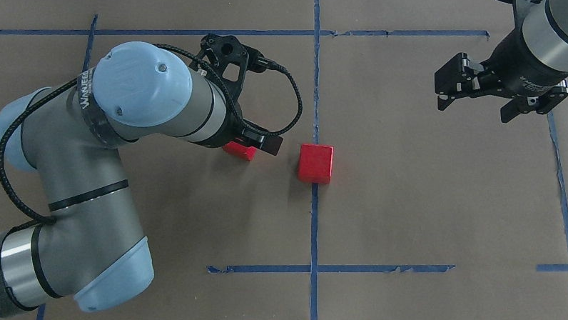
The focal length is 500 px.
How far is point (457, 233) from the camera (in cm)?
77.8
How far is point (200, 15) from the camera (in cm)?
90.7
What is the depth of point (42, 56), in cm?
88.0
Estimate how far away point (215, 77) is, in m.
0.565
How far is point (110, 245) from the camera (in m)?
0.473
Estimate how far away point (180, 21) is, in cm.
90.2
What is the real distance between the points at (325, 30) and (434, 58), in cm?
20.0
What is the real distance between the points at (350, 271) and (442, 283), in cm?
14.0
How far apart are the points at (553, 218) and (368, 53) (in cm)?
40.2
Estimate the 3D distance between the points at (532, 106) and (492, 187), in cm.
21.8
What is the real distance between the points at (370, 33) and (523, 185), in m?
0.362
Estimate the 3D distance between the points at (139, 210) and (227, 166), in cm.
15.0
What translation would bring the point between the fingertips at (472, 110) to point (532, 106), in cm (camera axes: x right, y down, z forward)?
6.6, -0.7, -3.8
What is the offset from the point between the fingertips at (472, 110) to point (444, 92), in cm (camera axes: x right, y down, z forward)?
-5.2, -2.4, -6.1
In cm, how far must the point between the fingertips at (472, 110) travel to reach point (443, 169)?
17.8
